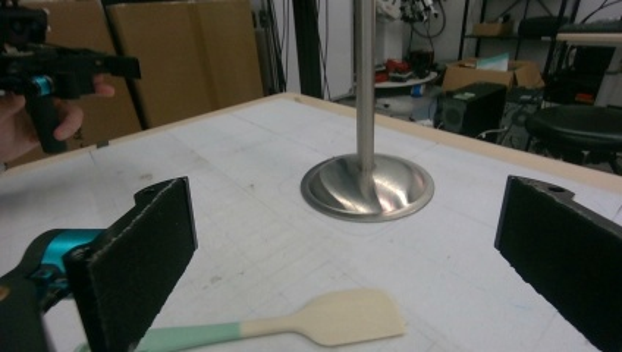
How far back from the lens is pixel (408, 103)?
around 273.0 centimetres

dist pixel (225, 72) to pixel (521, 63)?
around 215.7 centimetres

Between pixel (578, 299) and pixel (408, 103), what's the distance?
around 285.0 centimetres

